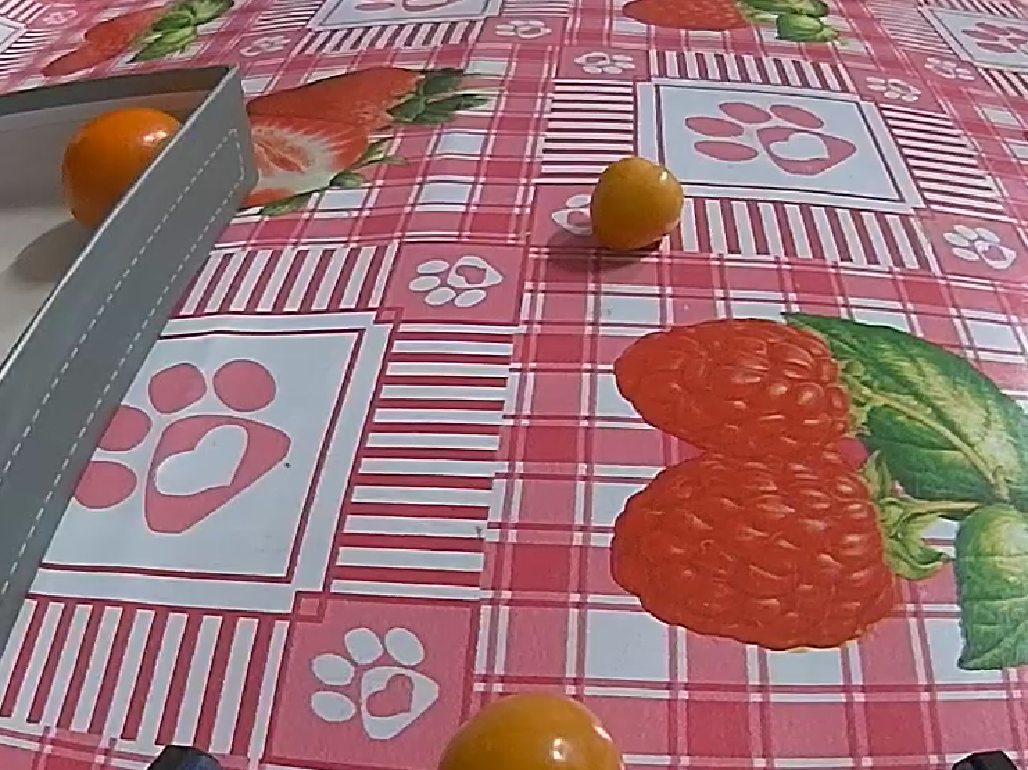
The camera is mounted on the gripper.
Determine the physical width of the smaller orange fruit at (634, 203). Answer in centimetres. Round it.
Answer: approx. 2 centimetres
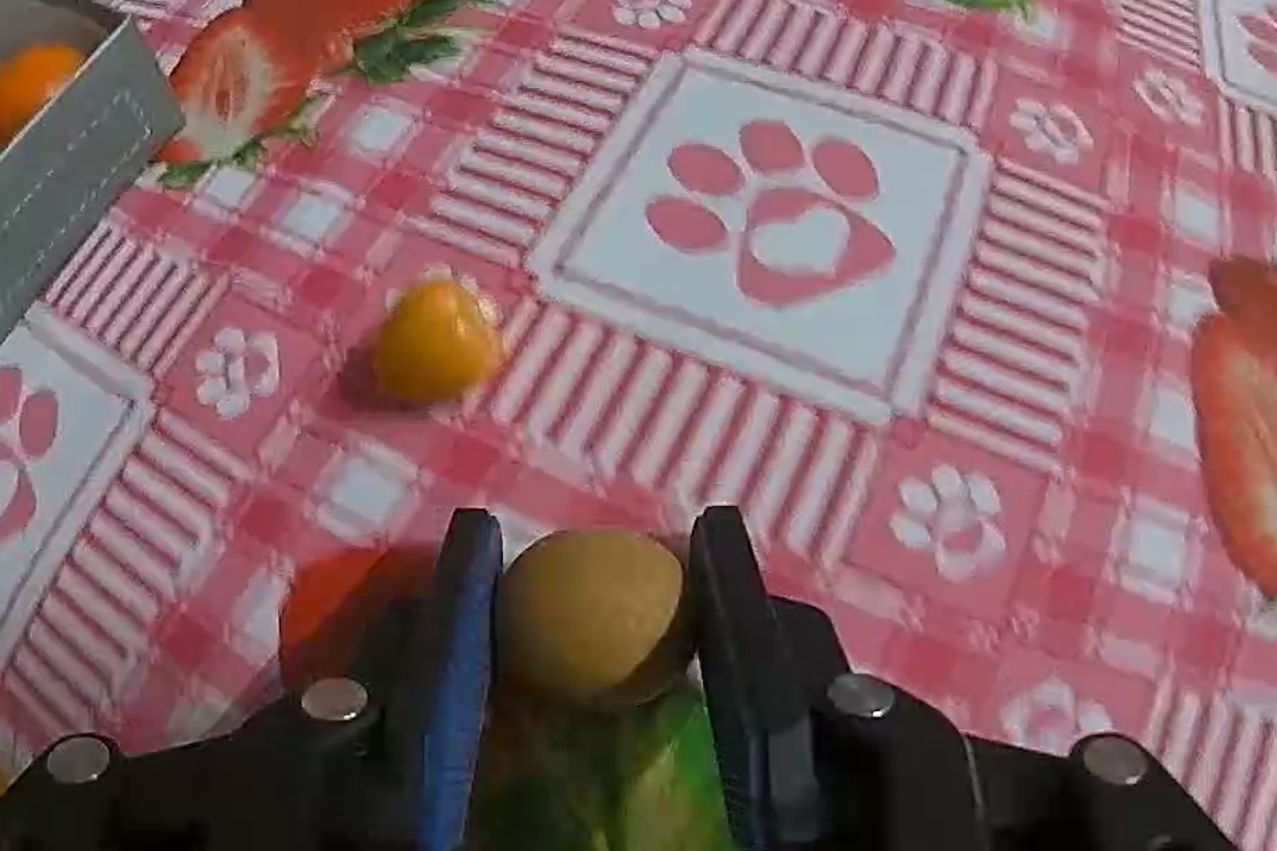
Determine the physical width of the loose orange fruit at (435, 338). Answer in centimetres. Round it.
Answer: approx. 2 centimetres
